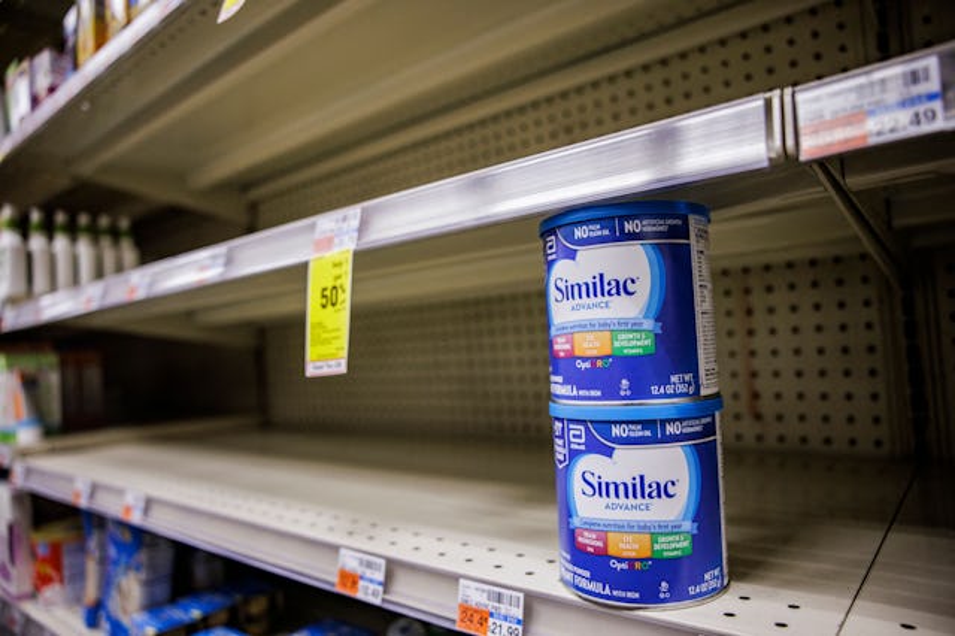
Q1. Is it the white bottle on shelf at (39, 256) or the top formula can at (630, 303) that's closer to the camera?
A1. The nearer one is the top formula can.

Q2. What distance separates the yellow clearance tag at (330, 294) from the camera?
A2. 63.0 cm or so.

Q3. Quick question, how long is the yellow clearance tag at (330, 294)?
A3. 14.1 cm end to end.

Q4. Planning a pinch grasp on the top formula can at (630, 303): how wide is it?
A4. That'd be about 10.3 cm.

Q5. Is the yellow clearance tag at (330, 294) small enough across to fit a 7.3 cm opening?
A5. yes

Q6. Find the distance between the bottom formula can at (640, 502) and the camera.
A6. The bottom formula can at (640, 502) sits about 45.1 cm away.

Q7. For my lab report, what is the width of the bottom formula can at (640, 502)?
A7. About 10.2 cm.

